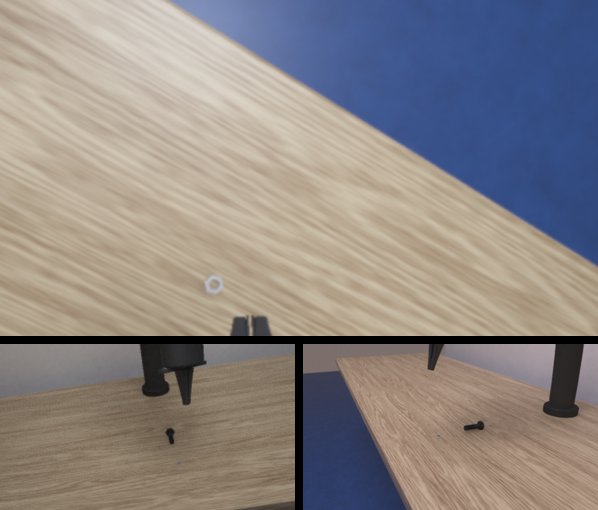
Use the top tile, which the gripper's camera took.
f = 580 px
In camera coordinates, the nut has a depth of 328mm.
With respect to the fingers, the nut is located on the left.
